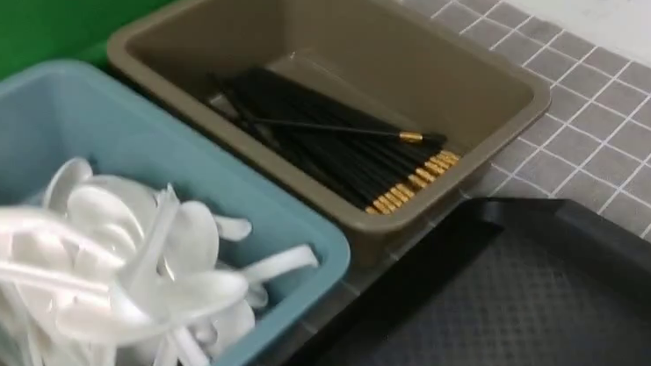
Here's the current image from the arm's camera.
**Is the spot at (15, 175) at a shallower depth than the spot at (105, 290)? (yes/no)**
no

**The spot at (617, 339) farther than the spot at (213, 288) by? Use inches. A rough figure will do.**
3 inches

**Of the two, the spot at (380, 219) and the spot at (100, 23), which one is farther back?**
the spot at (100, 23)

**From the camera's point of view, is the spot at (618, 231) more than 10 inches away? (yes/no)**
yes

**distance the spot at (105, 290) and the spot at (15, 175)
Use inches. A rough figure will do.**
7 inches

